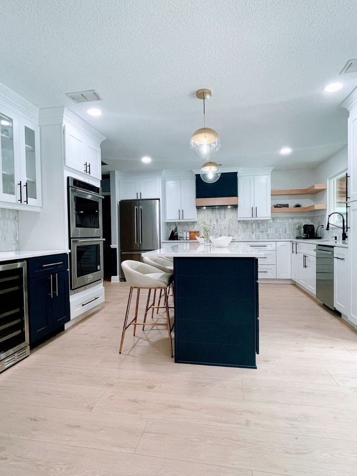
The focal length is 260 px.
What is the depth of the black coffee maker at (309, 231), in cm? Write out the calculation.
Edges: (308, 224), (308, 239)
True span ≈ 31.1 cm
Apparent span = 239 − 224 = 15 px
Depth = focal length × true span / apparent span = 260 × 31.1 / 15 = 539.1 cm
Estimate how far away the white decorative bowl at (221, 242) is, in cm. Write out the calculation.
Edges: (210, 241), (232, 239)
True span ≈ 22.4 cm
Apparent span = √((232 − 210)² + (241 − 239)²) = 22 px
Depth = focal length × true span / apparent span = 260 × 22.4 / 22 = 264.7 cm
